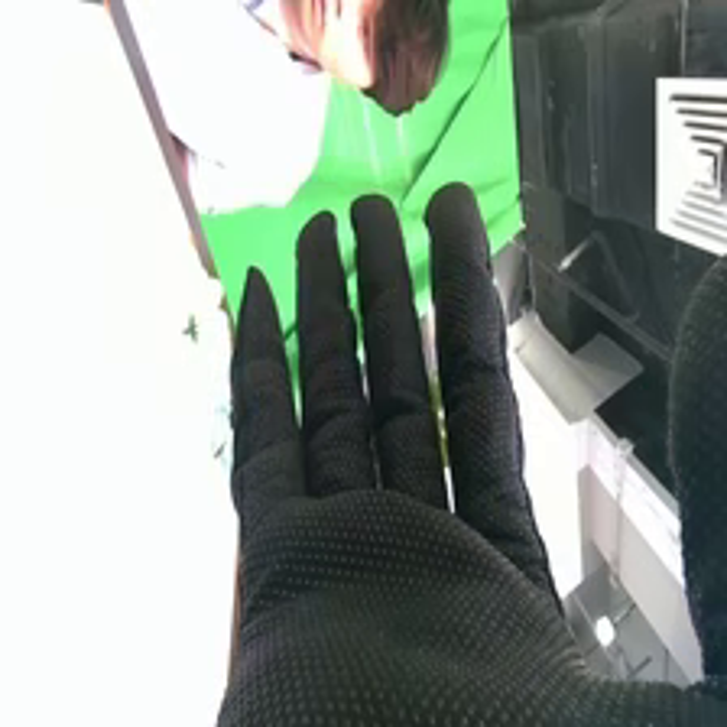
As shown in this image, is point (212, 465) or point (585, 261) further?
point (585, 261)

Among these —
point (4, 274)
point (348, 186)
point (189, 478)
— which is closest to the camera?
point (4, 274)

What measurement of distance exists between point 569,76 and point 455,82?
101.4 centimetres

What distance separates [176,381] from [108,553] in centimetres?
12.4

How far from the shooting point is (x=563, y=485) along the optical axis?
83.89 inches

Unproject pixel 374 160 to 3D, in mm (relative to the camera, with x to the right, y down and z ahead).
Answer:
(24, -367, 1197)

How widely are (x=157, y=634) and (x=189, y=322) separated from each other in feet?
0.583

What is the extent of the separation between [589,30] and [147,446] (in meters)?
2.076

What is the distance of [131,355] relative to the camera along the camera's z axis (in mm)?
257

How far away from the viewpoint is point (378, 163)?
47.24 inches

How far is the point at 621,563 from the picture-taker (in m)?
2.005

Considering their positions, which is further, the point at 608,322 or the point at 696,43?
the point at 608,322

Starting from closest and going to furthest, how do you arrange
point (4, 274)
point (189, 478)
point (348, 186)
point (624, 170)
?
1. point (4, 274)
2. point (189, 478)
3. point (348, 186)
4. point (624, 170)

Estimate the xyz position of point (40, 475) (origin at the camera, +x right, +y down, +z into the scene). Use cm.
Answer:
(-15.4, 3.1, 17.1)

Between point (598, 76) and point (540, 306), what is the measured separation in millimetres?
917

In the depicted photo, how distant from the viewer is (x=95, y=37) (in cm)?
31.5

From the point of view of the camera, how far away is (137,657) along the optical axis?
0.669 ft

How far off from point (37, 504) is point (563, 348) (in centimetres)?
256.1

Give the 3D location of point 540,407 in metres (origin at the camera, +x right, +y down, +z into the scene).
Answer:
(1.041, 0.160, 2.201)

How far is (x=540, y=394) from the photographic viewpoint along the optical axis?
2.202 metres

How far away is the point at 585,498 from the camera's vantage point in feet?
7.139

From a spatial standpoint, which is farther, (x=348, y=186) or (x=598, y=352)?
(x=598, y=352)

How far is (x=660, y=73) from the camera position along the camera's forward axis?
4.793 ft
